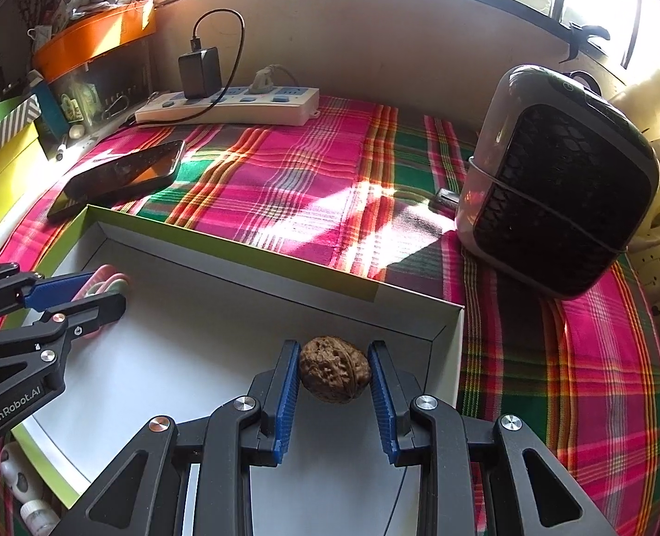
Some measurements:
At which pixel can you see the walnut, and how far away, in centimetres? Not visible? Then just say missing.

(335,369), 9.8 cm

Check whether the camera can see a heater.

Yep

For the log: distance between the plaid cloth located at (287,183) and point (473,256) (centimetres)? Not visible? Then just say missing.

Roughly 14.6 cm.

